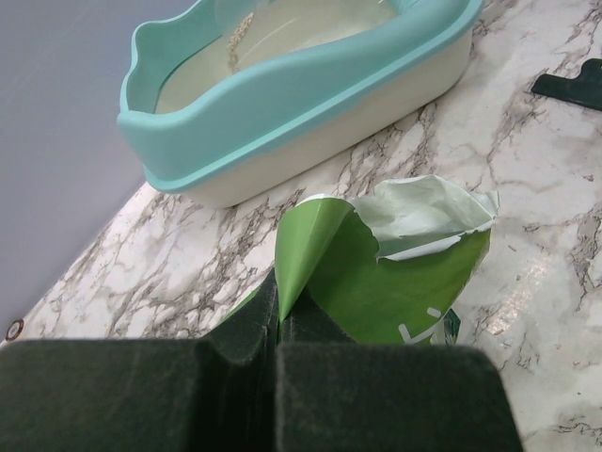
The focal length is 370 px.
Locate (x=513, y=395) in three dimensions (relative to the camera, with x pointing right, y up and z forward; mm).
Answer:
(161, -127, 281)

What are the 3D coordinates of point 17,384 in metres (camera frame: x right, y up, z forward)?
(-0.025, -0.013, 0.032)

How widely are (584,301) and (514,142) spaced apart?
0.175 meters

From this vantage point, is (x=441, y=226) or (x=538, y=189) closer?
(x=441, y=226)

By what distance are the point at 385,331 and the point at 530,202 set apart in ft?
0.898

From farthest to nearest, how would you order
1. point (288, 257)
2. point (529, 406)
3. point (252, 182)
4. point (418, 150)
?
point (252, 182) > point (418, 150) > point (529, 406) > point (288, 257)

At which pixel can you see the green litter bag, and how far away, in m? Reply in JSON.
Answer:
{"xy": [395, 273], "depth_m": 0.156}

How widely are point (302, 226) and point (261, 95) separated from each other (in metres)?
0.322

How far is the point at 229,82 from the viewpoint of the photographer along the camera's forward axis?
0.385 m

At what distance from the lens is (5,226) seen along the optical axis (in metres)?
0.582

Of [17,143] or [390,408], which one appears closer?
[390,408]

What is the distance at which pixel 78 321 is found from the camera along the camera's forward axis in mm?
571

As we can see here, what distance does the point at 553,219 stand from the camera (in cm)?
32.8

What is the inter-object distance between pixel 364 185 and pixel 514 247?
177 millimetres

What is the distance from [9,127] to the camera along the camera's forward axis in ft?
1.740

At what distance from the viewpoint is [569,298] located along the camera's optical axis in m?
0.294

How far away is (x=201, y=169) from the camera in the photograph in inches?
17.49

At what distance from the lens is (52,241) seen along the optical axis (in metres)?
0.638
